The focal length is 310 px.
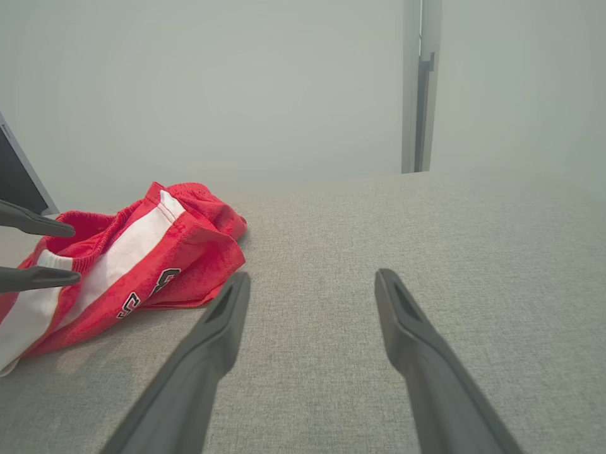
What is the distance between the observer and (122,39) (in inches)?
25.65

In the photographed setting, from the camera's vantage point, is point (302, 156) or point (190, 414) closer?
point (190, 414)

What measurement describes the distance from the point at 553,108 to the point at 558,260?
595 mm

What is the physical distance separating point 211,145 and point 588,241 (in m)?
0.700

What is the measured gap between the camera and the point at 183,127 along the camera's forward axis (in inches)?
28.72

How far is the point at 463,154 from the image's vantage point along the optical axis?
723mm

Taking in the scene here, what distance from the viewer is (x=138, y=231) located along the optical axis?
26.4 cm

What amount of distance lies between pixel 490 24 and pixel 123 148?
823mm

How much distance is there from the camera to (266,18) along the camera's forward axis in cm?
62.0

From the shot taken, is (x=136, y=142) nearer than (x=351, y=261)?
No

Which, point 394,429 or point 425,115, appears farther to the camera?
point 425,115

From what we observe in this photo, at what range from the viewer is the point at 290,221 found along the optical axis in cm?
35.5

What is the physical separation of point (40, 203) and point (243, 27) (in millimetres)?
1502

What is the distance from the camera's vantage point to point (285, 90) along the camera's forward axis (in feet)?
2.227

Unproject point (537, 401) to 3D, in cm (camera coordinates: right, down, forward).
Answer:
(12.7, 9.4, 15.5)

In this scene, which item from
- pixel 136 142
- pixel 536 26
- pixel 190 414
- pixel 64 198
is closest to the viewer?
pixel 190 414

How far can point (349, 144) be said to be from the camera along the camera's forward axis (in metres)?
0.724

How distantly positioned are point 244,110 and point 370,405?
2.179 feet

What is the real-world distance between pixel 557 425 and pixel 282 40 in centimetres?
69.9

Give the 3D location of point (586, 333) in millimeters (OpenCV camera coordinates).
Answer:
(179, 67, 184)

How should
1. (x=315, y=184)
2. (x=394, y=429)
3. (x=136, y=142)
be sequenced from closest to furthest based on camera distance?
(x=394, y=429)
(x=315, y=184)
(x=136, y=142)

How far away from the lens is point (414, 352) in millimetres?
73

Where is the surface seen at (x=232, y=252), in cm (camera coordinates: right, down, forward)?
(-5.6, 2.1, 24.7)
